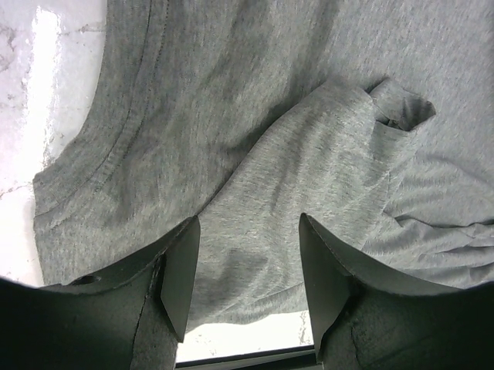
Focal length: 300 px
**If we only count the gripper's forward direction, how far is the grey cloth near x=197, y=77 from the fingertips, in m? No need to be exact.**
0.07 m.

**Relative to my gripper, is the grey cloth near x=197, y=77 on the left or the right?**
Left.

